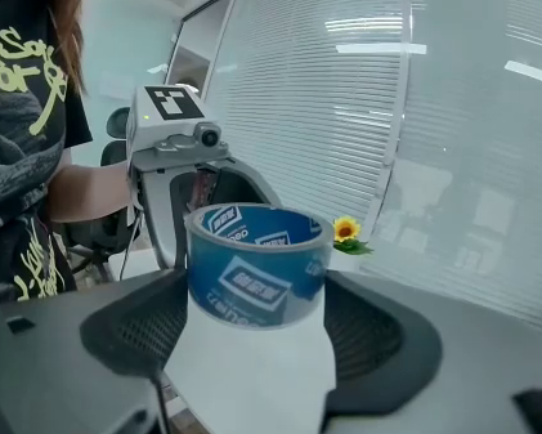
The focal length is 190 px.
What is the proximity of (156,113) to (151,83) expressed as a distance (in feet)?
6.756

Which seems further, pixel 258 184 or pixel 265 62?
pixel 265 62

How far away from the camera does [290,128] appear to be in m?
0.764

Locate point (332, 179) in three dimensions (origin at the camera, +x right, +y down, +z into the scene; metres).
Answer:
(0.230, -0.133, 0.693)

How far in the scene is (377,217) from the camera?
0.614 meters

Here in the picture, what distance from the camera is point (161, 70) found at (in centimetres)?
142.0

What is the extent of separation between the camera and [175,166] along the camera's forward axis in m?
0.158

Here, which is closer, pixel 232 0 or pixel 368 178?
pixel 368 178

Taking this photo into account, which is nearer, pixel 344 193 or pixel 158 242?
pixel 158 242

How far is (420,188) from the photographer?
0.532 meters

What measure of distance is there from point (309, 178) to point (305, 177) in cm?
1.8

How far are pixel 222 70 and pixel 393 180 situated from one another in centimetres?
113.6

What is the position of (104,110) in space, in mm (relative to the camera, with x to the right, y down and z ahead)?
(-1505, -900, 1212)

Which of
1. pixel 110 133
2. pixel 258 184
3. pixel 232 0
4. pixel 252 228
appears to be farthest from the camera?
pixel 232 0

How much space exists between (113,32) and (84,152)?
1.149 metres

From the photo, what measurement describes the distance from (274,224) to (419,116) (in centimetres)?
67.2

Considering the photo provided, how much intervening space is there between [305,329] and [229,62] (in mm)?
1318

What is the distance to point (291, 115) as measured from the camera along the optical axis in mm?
752

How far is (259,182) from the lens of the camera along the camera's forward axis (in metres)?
0.193

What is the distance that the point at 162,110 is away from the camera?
0.147 meters

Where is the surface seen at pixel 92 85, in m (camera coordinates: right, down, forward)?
(-1.556, -1.062, 1.022)

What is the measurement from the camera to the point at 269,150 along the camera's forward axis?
2.750 feet

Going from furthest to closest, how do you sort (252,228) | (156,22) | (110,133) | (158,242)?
(156,22), (110,133), (252,228), (158,242)
